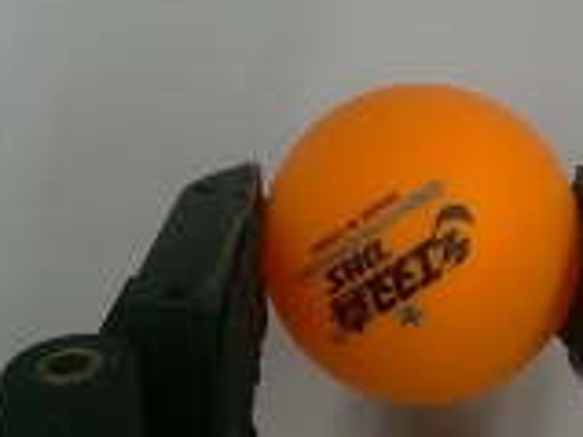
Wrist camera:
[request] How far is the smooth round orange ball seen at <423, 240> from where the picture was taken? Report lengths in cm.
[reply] 7.5 centimeters
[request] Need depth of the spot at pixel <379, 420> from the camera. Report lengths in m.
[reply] 0.139 meters
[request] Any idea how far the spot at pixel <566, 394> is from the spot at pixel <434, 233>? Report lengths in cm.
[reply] 7.5 centimeters
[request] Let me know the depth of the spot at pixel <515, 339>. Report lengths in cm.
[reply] 7.8 centimeters
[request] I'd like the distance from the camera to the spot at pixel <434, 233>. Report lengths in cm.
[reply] 7.5 centimeters
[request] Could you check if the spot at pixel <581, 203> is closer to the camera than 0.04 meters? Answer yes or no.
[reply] no
